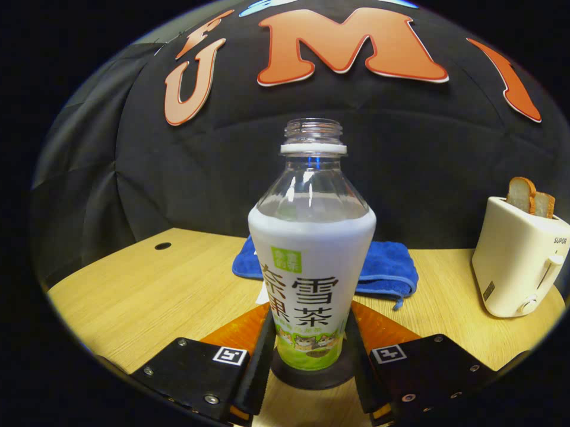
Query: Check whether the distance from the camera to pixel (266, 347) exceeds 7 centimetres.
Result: yes
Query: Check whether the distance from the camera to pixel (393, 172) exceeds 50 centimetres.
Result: no
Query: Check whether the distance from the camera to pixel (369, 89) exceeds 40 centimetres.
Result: no
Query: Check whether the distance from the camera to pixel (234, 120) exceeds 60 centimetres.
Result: no
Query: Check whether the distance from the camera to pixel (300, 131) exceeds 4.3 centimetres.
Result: yes
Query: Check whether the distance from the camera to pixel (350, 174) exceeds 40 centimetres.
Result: no
